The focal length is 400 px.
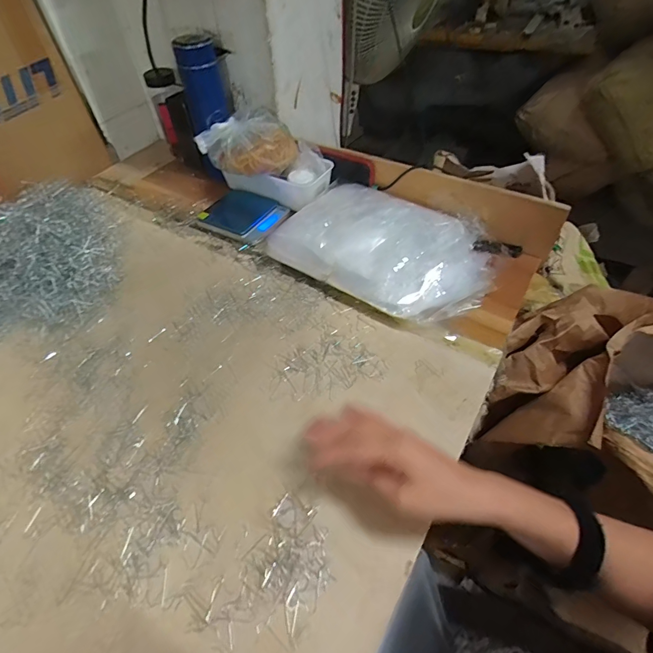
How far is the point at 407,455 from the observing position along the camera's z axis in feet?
1.084

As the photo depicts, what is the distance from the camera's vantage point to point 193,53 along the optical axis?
23.89 inches

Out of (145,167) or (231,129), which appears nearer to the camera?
(231,129)

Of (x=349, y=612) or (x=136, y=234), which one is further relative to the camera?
(x=136, y=234)

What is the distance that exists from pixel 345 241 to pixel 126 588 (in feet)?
1.475

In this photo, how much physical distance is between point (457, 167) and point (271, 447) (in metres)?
0.884

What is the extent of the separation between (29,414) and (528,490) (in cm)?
52.0

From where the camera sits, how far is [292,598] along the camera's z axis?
33.2 centimetres

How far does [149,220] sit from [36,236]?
167 mm

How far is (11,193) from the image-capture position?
661 millimetres

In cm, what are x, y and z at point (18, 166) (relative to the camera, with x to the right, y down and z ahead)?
(-50.8, -26.3, 65.9)

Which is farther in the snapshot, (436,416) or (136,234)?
(136,234)

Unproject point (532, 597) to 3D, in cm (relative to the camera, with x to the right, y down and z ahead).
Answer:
(23.5, 30.8, 45.5)

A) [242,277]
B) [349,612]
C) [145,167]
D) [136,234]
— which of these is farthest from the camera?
[145,167]

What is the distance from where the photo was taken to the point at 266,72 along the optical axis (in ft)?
2.078

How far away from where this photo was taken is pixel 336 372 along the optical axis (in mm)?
478

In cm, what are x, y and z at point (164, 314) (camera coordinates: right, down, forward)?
(-22.0, -1.6, 54.4)

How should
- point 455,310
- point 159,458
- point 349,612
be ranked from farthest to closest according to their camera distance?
point 455,310 > point 159,458 > point 349,612

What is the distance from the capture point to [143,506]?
0.383 meters

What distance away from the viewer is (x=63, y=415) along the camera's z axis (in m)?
0.450

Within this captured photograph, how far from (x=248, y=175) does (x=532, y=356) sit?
0.502m

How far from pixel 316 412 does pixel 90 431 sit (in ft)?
0.809

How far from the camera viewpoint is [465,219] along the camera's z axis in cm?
59.1
